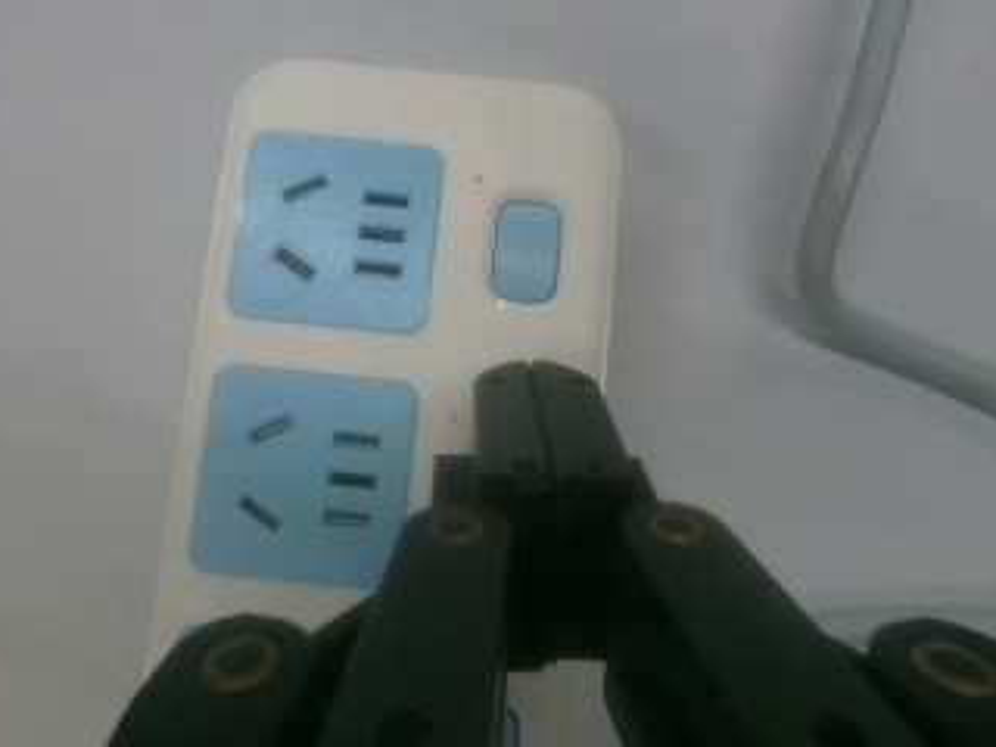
the blue switch at column 527, row 253 width, estimated (cm) = 1.1
depth reading for the strip at column 415, row 328 (cm) = 11.5
d(the strip at column 415, row 328, the blue switch at column 527, row 253) (cm) = 2.3
the blue switch at column 527, row 253 max extent (cm) = 1.8
the blue switch at column 527, row 253 camera distance (cm) = 11.8
